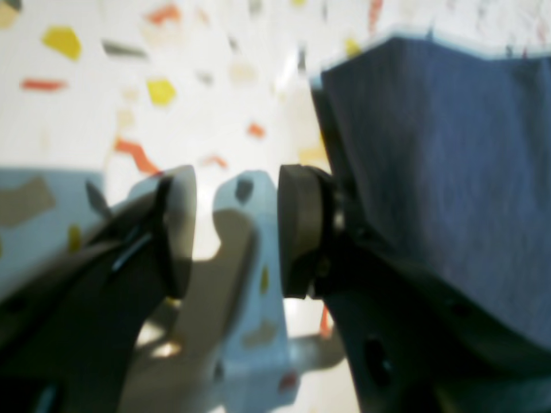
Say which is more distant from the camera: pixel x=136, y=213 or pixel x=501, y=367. Pixel x=136, y=213
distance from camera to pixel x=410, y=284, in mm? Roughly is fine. 66 mm
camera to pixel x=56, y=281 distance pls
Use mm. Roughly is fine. 60 mm
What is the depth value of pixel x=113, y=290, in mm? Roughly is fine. 71 mm
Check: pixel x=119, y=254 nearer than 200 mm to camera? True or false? True
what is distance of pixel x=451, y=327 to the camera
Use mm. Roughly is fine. 56 mm
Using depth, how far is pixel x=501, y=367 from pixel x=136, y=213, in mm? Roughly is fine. 84 mm
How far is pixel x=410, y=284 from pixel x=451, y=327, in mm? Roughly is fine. 12 mm
